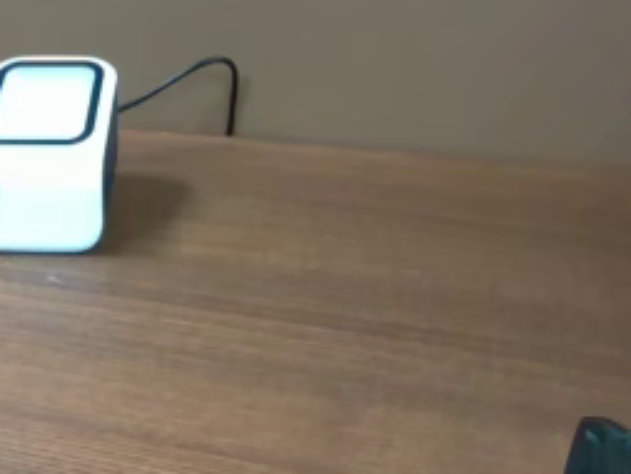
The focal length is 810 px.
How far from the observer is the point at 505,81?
610 mm

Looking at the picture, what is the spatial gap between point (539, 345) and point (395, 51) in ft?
0.845

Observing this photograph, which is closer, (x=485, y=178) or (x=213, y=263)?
(x=213, y=263)

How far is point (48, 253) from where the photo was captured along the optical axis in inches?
18.83

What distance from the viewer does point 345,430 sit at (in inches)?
14.71

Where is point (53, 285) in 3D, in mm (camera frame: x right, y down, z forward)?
(-149, 28, 450)

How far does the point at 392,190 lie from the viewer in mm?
579

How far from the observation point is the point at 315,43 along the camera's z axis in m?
0.606

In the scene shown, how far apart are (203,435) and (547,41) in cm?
38.5

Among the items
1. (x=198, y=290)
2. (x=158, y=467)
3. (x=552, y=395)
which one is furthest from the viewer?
(x=198, y=290)

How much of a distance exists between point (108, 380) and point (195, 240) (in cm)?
13.8

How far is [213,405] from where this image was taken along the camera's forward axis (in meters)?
0.379

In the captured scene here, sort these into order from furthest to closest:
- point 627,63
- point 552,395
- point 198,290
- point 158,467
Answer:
point 627,63 > point 198,290 > point 552,395 > point 158,467

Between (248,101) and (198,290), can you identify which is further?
(248,101)

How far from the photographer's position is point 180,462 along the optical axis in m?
0.348

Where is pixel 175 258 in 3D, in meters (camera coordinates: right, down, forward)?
(-0.085, 0.013, 0.485)

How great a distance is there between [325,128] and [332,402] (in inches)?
11.79

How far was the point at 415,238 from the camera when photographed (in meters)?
0.526

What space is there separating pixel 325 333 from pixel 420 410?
0.220 feet

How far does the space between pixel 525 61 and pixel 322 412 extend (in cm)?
33.4

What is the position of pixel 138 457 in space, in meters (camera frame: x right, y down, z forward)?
(-0.076, 0.094, 0.348)

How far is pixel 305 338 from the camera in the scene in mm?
428

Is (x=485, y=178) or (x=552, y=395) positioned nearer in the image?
(x=552, y=395)
